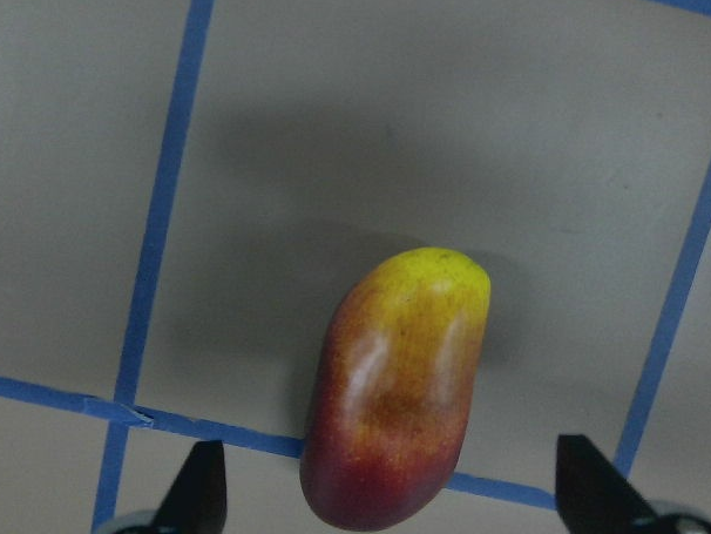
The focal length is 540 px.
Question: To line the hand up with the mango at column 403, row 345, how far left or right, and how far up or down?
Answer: Right by 0.7 cm / up by 2.4 cm

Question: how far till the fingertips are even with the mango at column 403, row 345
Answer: 2.4 cm

